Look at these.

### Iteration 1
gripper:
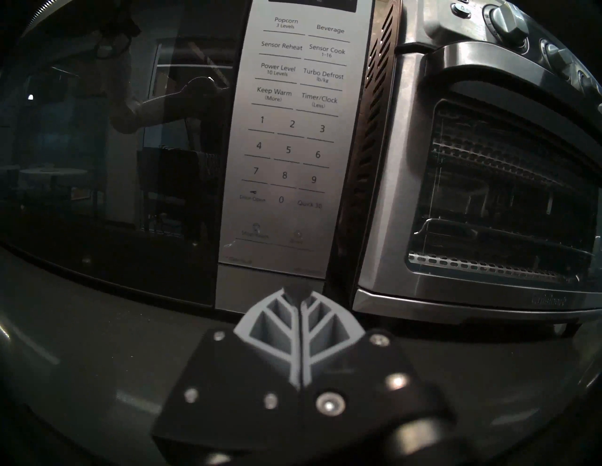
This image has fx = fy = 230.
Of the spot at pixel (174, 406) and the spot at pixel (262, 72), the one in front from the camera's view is the spot at pixel (174, 406).
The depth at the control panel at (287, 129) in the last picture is 154mm.

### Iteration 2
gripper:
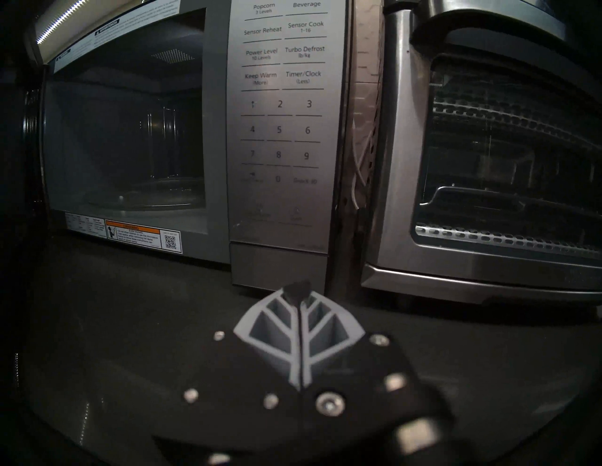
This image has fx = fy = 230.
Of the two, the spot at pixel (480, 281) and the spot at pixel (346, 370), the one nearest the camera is the spot at pixel (346, 370).
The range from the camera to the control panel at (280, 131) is 160mm.
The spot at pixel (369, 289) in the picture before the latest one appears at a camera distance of 179mm.

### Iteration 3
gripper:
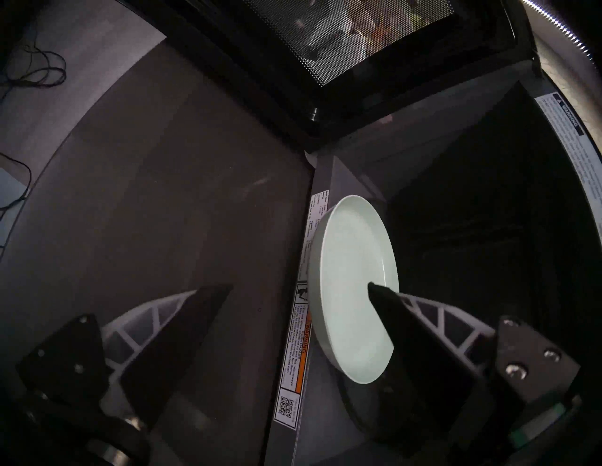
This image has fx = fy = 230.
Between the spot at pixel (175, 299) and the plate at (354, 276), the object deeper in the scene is the plate at (354, 276).
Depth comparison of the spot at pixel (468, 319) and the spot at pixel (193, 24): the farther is the spot at pixel (193, 24).

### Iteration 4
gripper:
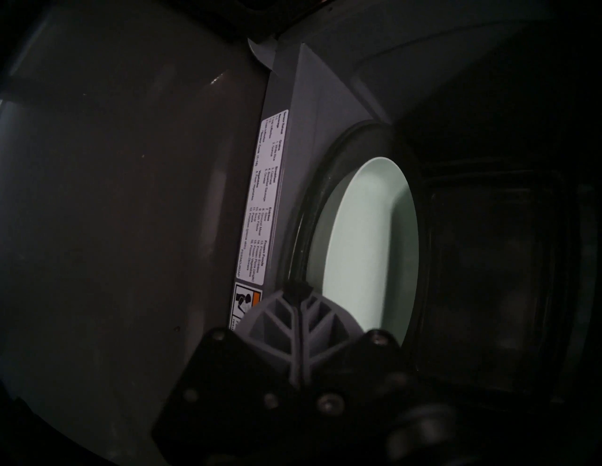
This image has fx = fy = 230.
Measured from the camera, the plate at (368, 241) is 218mm away.

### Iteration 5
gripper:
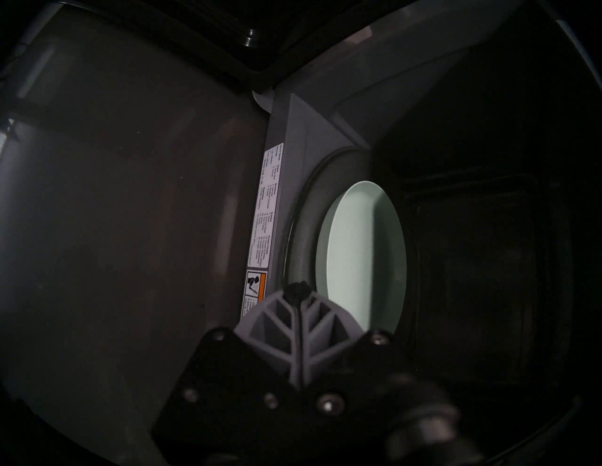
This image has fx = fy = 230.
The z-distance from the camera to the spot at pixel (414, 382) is 50mm.
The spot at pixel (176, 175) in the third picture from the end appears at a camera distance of 188mm.
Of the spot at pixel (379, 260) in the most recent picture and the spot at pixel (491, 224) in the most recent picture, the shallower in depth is the spot at pixel (379, 260) in the most recent picture.
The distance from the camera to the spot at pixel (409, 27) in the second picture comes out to 129mm.
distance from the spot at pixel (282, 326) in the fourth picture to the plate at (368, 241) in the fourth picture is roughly 160mm
